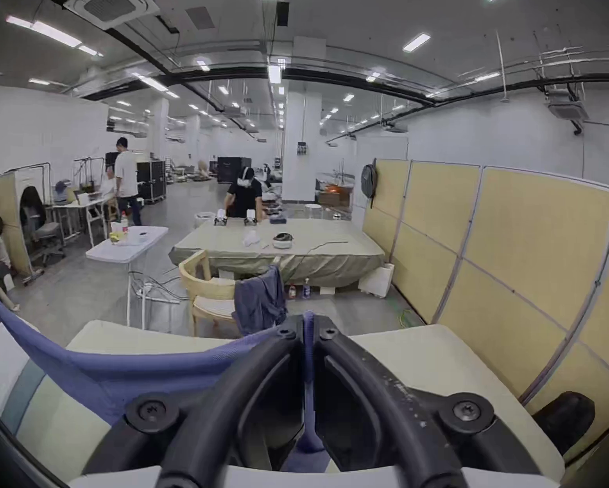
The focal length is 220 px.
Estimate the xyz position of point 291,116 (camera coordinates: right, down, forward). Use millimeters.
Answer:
(-406, -3633, 5670)

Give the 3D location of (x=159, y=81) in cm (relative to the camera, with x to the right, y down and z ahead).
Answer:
(-394.5, -414.6, 397.5)

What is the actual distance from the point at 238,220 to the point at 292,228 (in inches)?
30.36

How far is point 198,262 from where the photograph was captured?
1.32 m

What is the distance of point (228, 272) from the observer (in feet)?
5.92

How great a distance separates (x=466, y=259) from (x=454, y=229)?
0.26m

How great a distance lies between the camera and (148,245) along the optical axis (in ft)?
4.32

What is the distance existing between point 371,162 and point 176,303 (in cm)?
317.9

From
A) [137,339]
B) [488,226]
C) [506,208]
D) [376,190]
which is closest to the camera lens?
[137,339]

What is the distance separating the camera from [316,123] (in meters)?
5.82

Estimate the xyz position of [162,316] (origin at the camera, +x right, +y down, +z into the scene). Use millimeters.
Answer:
(-1268, 670, 1669)

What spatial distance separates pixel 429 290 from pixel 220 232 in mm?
2148

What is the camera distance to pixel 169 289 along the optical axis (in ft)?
6.73

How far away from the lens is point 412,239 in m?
2.00

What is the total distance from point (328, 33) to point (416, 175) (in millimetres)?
5865

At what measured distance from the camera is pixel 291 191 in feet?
21.19

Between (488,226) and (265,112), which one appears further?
(265,112)

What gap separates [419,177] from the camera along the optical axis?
1.89 meters

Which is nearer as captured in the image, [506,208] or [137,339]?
[137,339]

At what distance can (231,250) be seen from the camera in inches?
74.13

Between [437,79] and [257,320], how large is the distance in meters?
9.39

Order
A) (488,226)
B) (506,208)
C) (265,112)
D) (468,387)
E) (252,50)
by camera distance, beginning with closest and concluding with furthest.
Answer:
(468,387)
(506,208)
(488,226)
(252,50)
(265,112)
